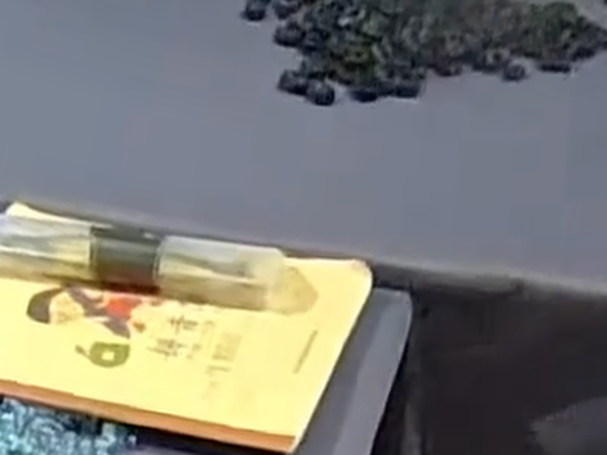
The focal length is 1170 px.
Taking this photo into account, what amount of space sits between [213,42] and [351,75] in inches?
11.04

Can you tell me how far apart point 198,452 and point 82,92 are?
732 millimetres

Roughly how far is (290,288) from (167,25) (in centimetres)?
52.7

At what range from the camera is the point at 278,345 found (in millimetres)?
575

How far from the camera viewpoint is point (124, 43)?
3.614 feet

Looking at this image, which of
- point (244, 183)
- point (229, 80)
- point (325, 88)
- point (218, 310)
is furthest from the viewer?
point (244, 183)

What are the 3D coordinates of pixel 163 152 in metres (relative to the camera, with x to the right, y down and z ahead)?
(-0.153, -0.082, 1.270)

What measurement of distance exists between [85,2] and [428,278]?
1.769 ft

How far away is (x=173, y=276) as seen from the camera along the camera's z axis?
59.6 centimetres

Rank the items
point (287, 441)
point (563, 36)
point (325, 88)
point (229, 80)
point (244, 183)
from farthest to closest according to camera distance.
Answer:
1. point (244, 183)
2. point (229, 80)
3. point (563, 36)
4. point (325, 88)
5. point (287, 441)

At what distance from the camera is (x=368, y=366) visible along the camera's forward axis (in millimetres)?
564

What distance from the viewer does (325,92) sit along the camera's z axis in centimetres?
79.5

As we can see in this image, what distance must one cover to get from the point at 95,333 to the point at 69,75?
2.072ft

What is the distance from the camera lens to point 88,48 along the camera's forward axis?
110.2 centimetres

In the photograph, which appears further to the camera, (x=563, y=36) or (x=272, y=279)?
(x=563, y=36)

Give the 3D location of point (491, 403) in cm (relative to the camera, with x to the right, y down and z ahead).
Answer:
(11.0, 10.3, 68.5)

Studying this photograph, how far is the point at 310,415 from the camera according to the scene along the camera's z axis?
0.523 meters

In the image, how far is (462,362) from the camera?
668 mm

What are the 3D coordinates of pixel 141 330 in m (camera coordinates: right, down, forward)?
(-0.080, 0.051, 0.578)

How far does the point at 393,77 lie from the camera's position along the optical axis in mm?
802

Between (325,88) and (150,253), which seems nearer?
(150,253)

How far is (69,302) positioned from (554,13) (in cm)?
47.5
